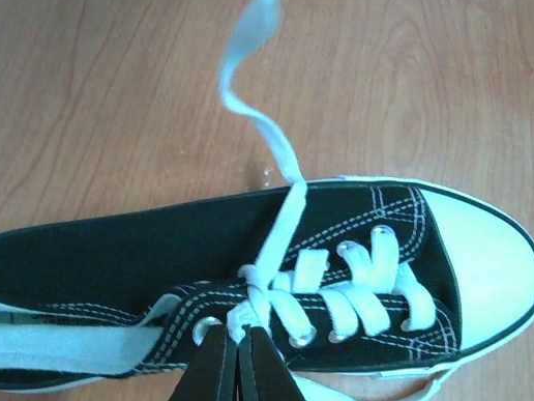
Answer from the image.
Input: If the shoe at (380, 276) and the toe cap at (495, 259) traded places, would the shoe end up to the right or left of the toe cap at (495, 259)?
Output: Right
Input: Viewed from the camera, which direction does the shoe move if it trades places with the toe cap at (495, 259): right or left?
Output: Right
